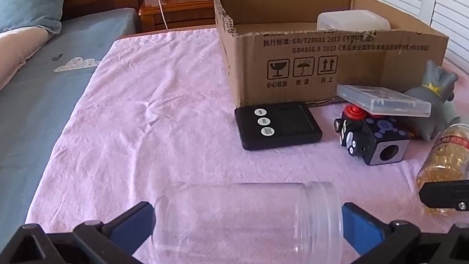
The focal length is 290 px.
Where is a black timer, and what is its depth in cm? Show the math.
Pixel: (276, 125)
Edge pixels: (238, 130), (315, 120)
Size in pixels = sqrt((315 - 238)^2 + (130 - 120)^2) = 78 px
True size ≈ 6.9 cm
Depth = focal length * true size / size in pixels = 290 * 6.9 / 78 = 25.7 cm
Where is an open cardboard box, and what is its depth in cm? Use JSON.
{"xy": [329, 61], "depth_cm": 25.4}
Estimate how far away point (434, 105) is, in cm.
22.3
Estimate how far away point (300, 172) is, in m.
0.215
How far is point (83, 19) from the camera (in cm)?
87.1
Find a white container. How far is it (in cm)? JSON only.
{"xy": [351, 20], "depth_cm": 33.0}
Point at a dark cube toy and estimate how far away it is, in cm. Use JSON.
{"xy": [372, 139], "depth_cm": 20.7}
